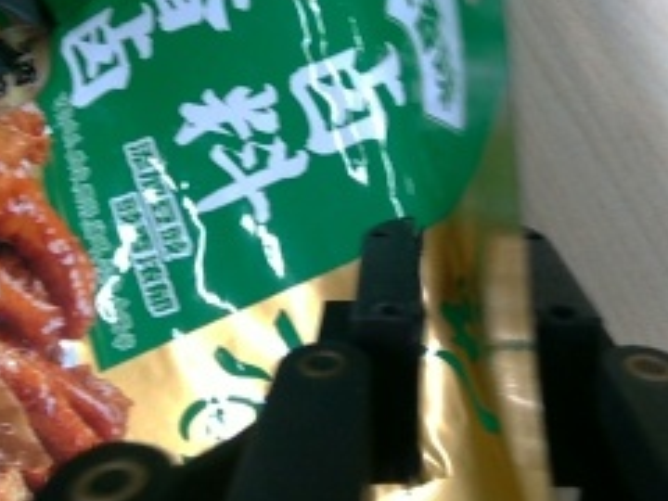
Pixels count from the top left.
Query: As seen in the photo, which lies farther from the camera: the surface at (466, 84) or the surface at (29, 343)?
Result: the surface at (29, 343)
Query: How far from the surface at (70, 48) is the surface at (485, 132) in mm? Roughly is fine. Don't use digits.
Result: ninety-six millimetres
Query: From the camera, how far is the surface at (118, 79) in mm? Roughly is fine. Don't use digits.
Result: one hundred thirty-four millimetres
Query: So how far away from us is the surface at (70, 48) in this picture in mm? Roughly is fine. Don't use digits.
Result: one hundred forty-one millimetres
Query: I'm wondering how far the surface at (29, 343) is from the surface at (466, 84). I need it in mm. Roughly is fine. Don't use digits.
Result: one hundred nine millimetres
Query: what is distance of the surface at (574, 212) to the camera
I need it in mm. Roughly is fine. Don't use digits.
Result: one hundred eleven millimetres
